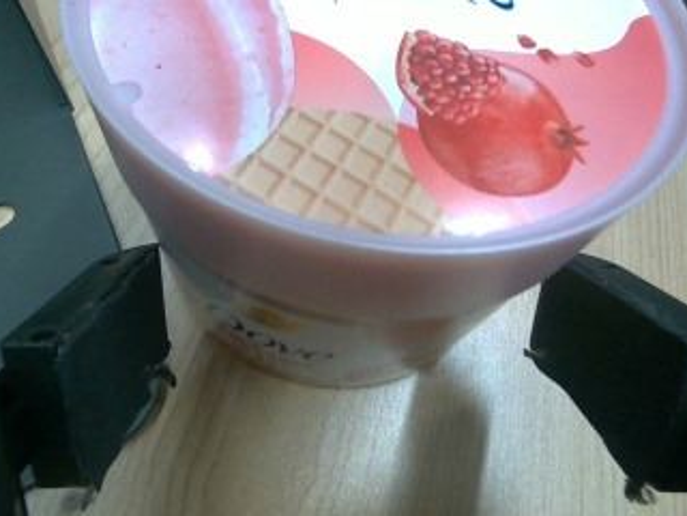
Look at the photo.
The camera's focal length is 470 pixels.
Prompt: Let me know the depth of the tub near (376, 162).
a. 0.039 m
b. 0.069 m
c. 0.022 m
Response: b

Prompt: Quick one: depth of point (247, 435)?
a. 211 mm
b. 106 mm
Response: b

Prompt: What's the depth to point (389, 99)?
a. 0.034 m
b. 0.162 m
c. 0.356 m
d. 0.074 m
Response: d

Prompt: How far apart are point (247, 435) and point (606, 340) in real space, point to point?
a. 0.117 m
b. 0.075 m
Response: b

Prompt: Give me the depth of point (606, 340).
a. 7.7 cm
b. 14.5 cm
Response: a

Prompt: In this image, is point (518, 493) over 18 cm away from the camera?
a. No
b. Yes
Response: a

